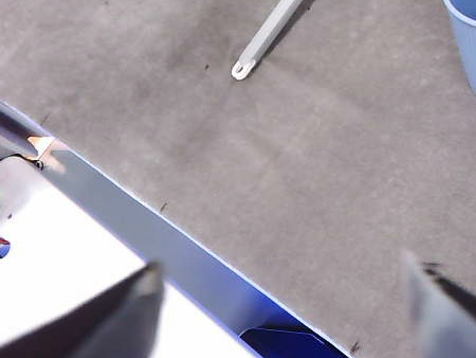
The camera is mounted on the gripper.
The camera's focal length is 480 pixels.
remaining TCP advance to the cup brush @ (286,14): 0.385 m
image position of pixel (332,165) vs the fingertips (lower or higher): higher
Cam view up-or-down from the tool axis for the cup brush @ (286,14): up
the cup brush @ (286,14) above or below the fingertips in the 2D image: above
